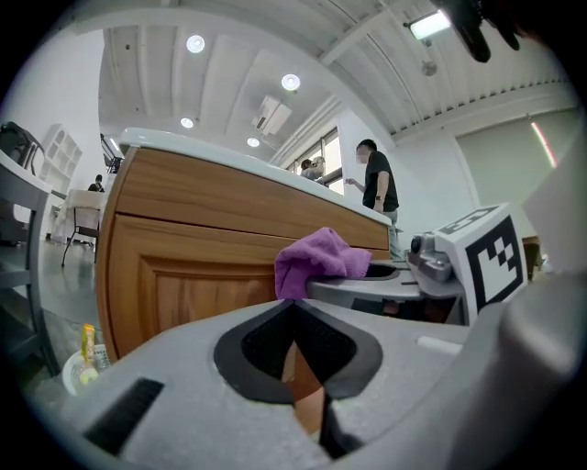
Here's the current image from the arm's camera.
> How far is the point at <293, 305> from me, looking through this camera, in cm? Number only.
9.8
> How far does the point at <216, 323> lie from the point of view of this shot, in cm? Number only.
6.5
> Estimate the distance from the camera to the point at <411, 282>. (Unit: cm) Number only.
8.7
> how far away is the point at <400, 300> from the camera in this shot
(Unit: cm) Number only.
7.7
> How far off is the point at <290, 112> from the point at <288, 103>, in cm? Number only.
33.9
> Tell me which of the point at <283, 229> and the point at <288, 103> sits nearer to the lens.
point at <283, 229>
